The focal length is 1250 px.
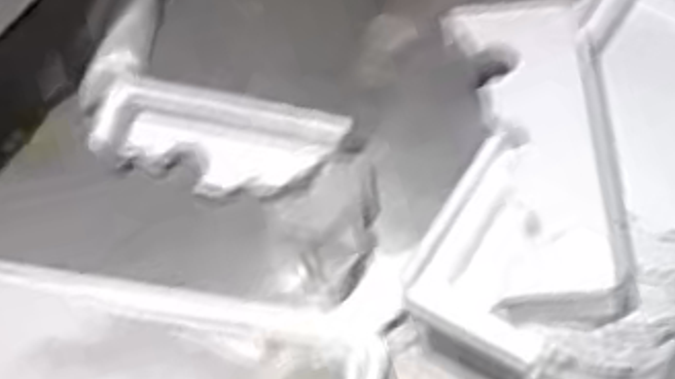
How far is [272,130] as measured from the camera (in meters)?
0.774

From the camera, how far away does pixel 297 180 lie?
2.519 feet

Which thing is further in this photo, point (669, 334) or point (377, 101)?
point (377, 101)

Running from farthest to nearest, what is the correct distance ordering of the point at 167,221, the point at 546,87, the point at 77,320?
the point at 167,221
the point at 546,87
the point at 77,320

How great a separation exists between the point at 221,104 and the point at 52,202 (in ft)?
0.409

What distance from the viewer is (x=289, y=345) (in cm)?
61.1

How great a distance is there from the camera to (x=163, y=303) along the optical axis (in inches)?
24.50

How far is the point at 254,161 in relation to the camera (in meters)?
0.774

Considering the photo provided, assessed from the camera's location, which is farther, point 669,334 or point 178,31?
point 178,31

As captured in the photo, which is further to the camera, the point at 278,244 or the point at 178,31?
the point at 178,31

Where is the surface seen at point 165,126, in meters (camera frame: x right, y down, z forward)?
(-0.105, -0.038, 0.785)

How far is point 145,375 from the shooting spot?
1.964 feet

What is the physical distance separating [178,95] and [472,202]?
0.660ft

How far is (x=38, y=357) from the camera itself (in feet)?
1.991

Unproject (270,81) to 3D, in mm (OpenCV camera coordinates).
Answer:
(-43, -69, 816)

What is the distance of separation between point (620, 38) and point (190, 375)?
0.343 metres

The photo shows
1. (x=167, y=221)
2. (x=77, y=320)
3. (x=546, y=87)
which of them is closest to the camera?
(x=77, y=320)

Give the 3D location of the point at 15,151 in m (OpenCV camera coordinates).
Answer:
(-0.201, -0.023, 0.804)

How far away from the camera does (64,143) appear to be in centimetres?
80.5

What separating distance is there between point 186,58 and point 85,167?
10.1 cm

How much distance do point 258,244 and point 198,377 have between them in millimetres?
179

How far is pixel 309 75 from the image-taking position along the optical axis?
813 millimetres

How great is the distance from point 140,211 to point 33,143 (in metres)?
0.082
